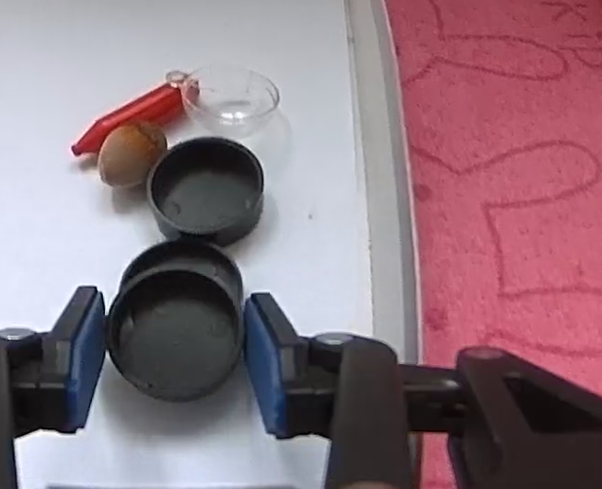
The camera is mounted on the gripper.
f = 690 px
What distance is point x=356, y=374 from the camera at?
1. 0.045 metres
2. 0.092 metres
2. 0.092 metres
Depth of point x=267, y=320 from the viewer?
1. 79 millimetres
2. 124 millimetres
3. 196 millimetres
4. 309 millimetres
2. 124 millimetres
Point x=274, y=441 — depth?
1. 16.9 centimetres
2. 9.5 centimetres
1. 16.9 centimetres
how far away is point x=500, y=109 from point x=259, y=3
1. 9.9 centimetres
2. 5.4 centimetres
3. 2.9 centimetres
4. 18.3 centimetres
1. 9.9 centimetres
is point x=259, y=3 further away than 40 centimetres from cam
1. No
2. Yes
1. No
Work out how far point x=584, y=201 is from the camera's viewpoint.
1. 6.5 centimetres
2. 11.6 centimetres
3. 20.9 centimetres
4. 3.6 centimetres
3. 20.9 centimetres
